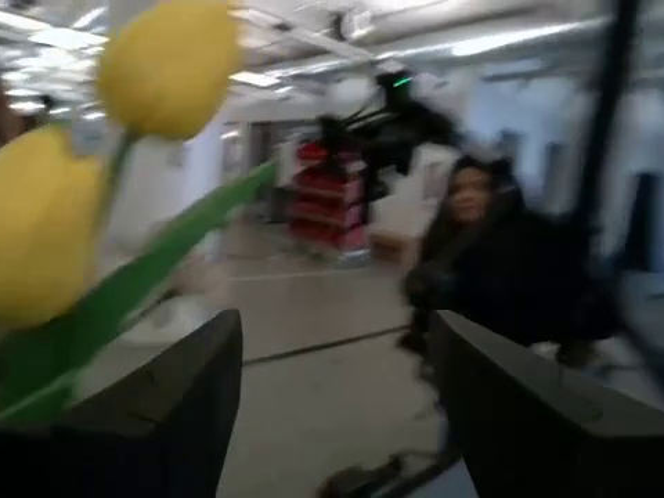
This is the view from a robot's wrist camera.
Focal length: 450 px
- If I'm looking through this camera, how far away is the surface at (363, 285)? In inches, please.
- 183.8 inches
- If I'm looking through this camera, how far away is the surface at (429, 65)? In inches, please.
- 208.9 inches
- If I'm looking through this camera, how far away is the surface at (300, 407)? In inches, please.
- 87.4 inches
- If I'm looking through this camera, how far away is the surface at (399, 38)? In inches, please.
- 197.7 inches
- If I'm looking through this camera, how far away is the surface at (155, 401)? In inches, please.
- 2.4 inches
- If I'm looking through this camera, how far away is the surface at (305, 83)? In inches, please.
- 221.5 inches
